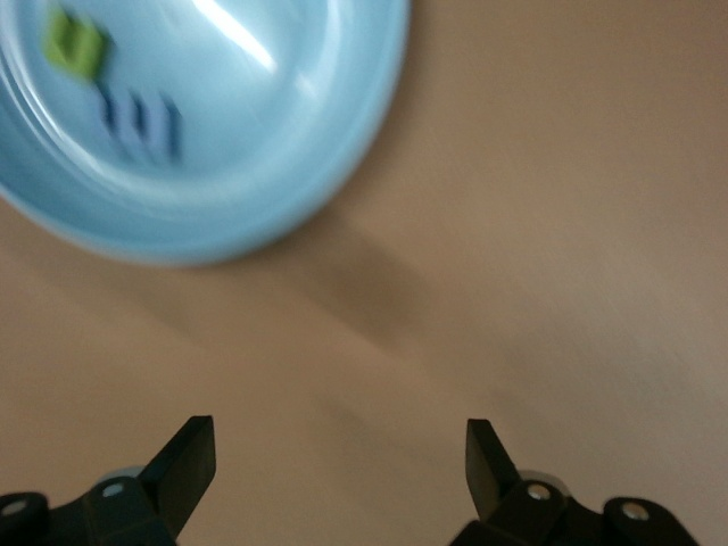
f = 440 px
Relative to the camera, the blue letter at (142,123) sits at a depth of 8 inches.
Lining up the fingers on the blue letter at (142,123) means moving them 3 inches left and 5 inches up.
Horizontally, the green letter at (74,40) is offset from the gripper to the left.
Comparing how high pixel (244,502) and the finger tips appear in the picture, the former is lower.
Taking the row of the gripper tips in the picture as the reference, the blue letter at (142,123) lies above it.
